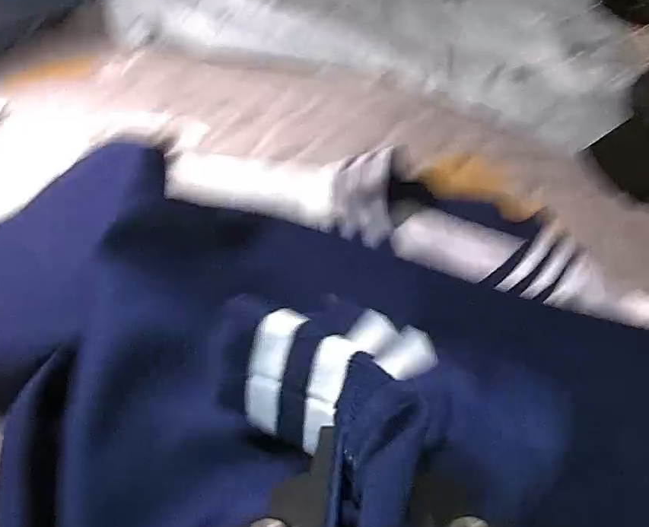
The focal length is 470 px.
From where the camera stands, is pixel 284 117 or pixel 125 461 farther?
pixel 284 117

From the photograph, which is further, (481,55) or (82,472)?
(481,55)

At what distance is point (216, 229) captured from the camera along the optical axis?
0.870 ft

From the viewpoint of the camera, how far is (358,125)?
18.79 inches

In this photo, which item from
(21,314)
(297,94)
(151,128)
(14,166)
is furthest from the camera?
(297,94)

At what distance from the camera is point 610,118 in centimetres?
52.5

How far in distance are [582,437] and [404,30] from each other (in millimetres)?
674

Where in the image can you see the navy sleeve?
(369, 414)

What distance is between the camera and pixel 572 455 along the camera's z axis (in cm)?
17.0

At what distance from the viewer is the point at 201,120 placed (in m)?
0.457

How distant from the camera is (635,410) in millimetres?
190

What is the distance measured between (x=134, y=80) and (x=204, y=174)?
0.971 feet

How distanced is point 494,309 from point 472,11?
0.677m

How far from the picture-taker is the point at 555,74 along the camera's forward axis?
1.891 ft

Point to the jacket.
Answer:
(559,439)

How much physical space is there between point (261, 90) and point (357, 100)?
11.8cm

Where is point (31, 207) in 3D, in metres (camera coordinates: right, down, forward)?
(-0.187, -0.041, 0.254)

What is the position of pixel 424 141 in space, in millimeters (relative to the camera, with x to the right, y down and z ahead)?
(101, -130, 469)

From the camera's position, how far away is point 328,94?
54.4 cm
